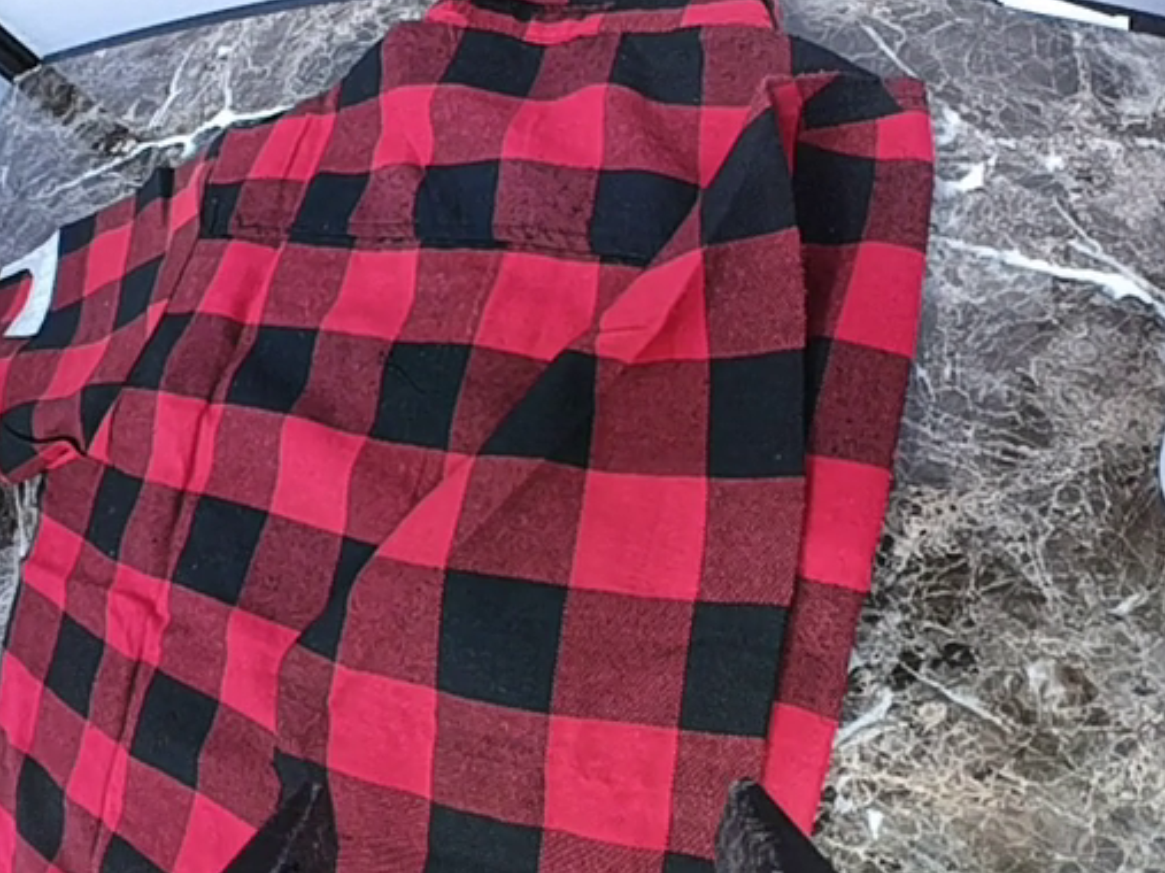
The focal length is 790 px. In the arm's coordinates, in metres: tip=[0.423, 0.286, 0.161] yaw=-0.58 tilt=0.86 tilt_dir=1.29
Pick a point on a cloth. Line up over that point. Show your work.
Cloth: pixel (456, 412)
Spot straight below the gripper: (678, 754)
Error right in the image ≈ -0.073 m
Error up in the image ≈ 0.116 m
Image right, in the arm's axes = (cos(yaw), sin(yaw)) = (cos(-0.58), sin(-0.58)) = (0.836, -0.548)
Image up, in the arm's axes = (-sin(yaw), cos(yaw)) = (0.548, 0.836)
Move = error right × image right + error up × image up = -0.073 × (0.836, -0.548) + 0.116 × (0.548, 0.836) = (0.003, 0.137) m
Target = tip + move = (0.423, 0.286) + (0.003, 0.137) = (0.426, 0.423) m
Distance to move = √(0.003² + 0.137²) = 0.137 m
Lined up before moving (within 0.02 m)? 0.137 ≥ 0.02, so no
